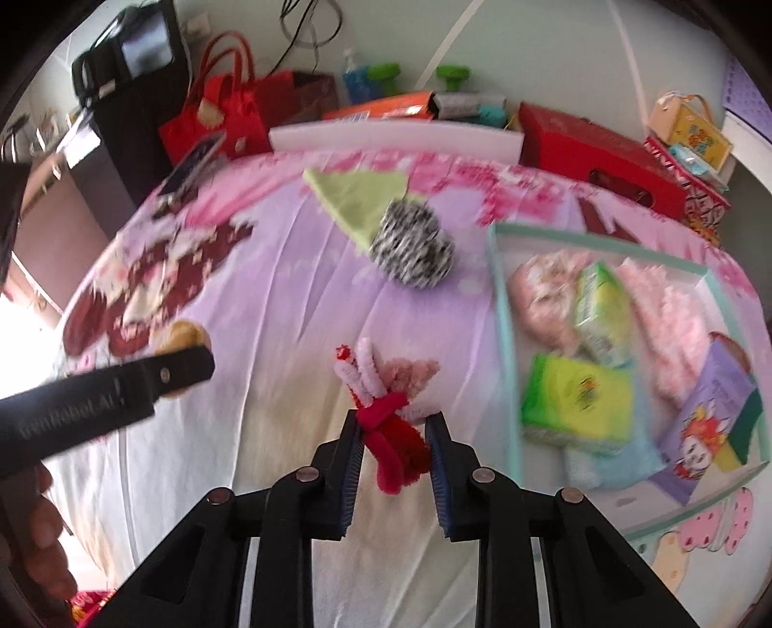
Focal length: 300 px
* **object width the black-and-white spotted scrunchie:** 5.4 cm
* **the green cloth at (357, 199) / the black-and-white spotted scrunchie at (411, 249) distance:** 14.6 cm
